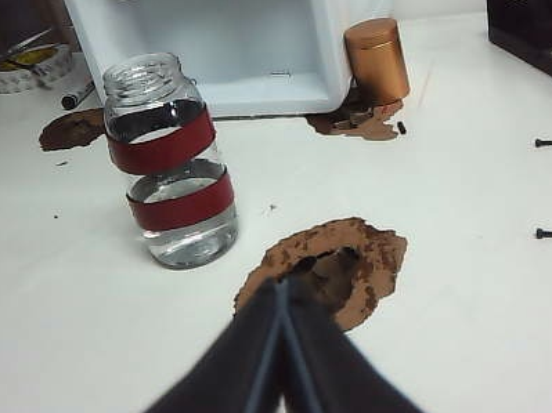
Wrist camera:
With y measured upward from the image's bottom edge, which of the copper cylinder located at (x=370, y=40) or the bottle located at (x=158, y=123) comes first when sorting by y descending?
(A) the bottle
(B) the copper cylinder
(B) the copper cylinder
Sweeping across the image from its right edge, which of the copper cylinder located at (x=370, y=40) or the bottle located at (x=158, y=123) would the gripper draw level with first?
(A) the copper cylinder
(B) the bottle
(A) the copper cylinder
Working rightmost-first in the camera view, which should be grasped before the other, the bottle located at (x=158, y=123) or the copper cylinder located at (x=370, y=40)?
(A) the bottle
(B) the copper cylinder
(B) the copper cylinder
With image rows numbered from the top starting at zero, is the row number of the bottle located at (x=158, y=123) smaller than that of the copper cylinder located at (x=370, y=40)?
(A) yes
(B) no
(B) no
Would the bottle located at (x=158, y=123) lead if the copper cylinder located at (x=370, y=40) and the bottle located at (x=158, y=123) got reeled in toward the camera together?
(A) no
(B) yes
(B) yes
